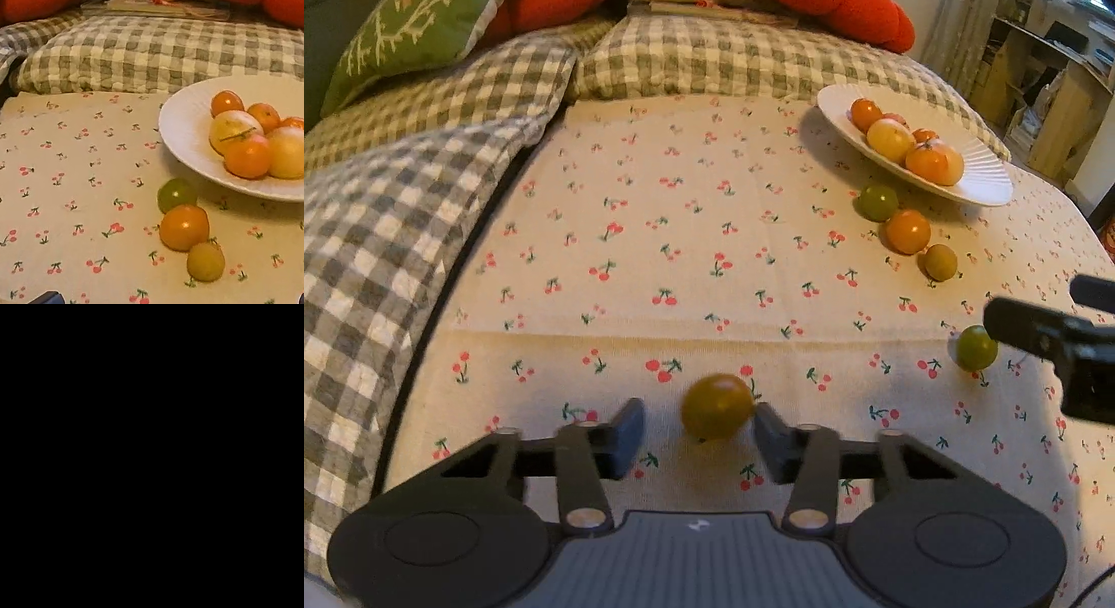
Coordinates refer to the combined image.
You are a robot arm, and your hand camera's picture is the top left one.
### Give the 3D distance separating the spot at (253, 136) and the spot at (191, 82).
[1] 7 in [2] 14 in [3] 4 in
1

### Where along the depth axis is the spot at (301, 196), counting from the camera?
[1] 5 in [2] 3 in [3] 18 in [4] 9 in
4

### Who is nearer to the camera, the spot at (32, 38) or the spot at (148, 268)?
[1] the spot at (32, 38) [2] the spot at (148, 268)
2

